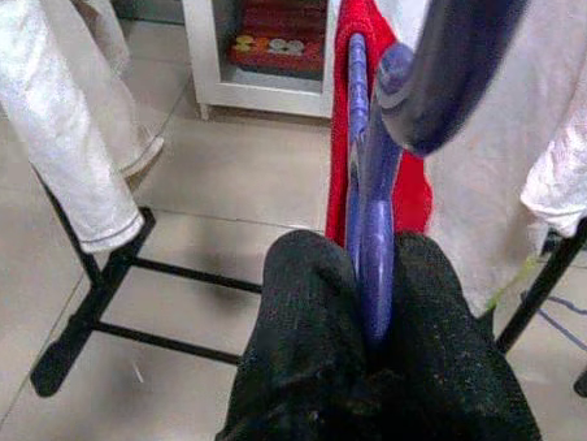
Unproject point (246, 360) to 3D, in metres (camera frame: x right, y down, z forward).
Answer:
(-0.006, 0.017, 0.066)

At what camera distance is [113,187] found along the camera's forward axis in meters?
0.482

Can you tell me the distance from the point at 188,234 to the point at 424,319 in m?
1.023

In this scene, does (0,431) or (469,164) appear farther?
(0,431)

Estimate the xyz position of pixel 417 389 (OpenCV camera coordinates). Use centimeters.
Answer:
(1.5, 2.0, 6.2)

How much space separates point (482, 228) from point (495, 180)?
2.80 inches

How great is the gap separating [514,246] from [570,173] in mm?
187

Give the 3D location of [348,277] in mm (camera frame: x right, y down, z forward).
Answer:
(8, 8, 75)

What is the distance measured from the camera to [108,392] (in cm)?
83.9

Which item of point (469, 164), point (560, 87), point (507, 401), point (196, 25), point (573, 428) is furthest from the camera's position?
point (196, 25)

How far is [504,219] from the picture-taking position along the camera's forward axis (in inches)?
20.62

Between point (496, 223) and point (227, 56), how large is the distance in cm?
92.8

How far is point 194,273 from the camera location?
0.989 metres

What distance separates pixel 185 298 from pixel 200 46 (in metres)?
0.580

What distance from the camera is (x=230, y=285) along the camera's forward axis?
0.971m

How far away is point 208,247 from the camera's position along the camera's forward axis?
1.045 metres

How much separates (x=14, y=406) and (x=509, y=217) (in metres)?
0.770

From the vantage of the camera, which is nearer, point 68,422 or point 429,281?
point 429,281

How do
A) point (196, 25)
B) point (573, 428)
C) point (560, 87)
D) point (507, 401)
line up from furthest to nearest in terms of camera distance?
point (196, 25) > point (573, 428) > point (560, 87) > point (507, 401)

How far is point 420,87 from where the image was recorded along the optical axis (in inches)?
2.35

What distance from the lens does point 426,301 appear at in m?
0.071

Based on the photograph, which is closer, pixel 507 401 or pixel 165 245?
pixel 507 401

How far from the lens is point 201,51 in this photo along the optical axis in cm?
119.7
